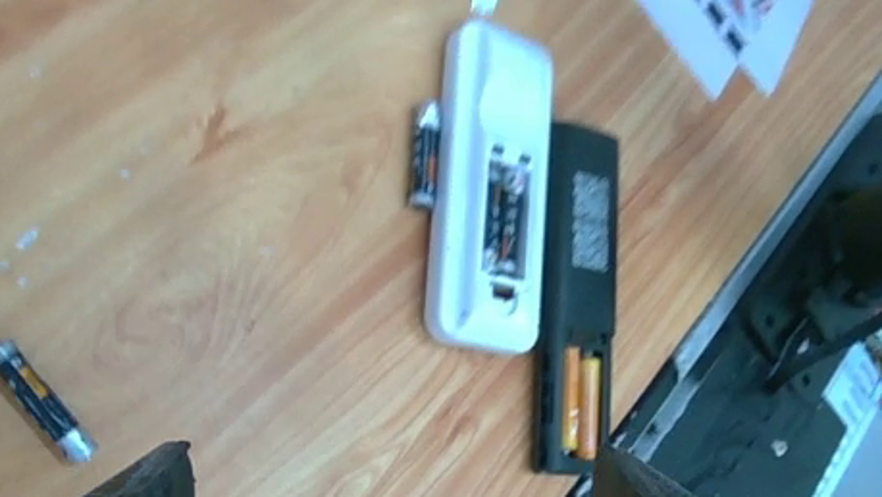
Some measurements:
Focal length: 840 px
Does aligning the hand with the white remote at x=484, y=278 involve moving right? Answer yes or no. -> Yes
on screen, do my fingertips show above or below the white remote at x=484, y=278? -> Below
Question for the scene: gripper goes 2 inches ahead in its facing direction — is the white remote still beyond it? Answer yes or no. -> Yes
